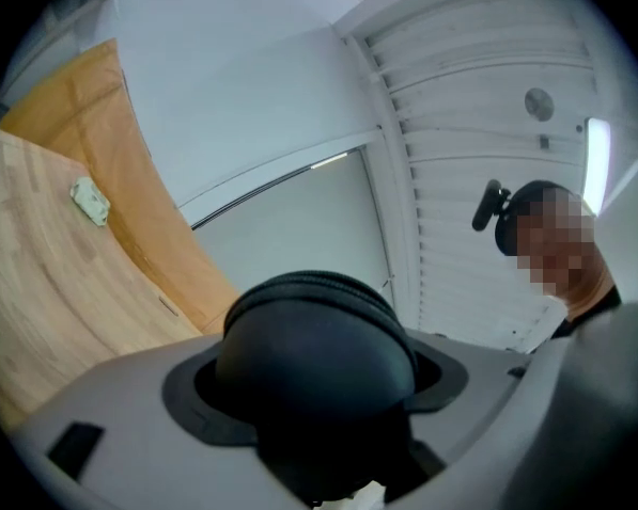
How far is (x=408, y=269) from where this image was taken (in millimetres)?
2016

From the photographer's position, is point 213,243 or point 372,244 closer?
point 213,243

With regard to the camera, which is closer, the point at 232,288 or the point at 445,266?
the point at 232,288

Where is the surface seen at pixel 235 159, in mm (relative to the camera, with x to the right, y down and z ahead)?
(-403, -458, 654)

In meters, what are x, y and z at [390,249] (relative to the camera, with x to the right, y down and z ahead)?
(0.948, -0.074, 2.025)

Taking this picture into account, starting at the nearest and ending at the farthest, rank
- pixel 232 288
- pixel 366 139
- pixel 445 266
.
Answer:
pixel 232 288 < pixel 366 139 < pixel 445 266

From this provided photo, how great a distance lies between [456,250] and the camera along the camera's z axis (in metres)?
1.59

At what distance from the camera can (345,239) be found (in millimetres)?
1503

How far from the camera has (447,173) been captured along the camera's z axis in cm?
120.4

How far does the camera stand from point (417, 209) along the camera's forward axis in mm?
1711

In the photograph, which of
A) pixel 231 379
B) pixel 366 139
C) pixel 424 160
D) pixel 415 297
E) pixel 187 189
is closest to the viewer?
pixel 231 379

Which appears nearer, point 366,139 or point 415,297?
point 366,139

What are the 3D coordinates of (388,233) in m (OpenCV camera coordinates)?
(0.867, -0.271, 1.904)

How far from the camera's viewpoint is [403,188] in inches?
57.31

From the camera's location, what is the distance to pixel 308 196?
113.9 cm

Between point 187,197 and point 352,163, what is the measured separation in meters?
1.33

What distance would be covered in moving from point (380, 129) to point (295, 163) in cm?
106.1

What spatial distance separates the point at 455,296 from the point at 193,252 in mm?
2959

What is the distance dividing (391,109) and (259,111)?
4.166 ft

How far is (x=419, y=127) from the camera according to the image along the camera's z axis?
1111 millimetres

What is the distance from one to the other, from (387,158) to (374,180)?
0.28 metres

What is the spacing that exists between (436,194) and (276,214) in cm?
163.0

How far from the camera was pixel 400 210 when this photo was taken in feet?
5.33
